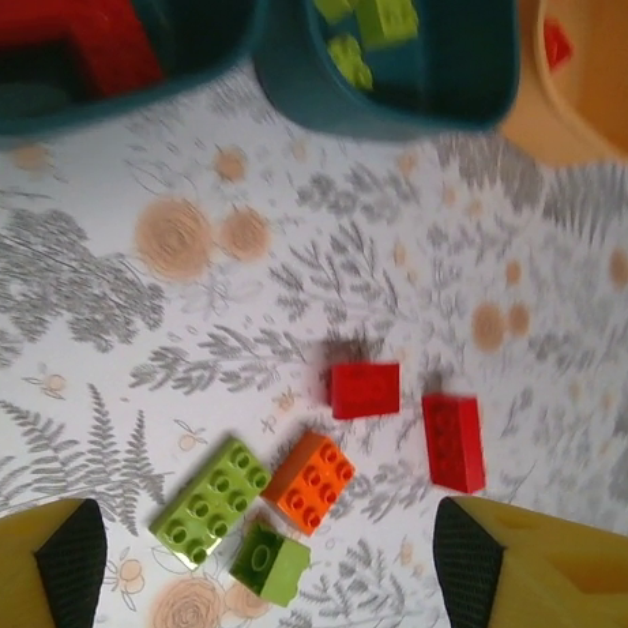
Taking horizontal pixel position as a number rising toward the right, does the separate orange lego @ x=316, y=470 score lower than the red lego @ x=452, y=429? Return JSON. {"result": "yes"}
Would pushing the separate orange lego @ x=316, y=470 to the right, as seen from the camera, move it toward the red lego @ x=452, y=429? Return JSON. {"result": "yes"}
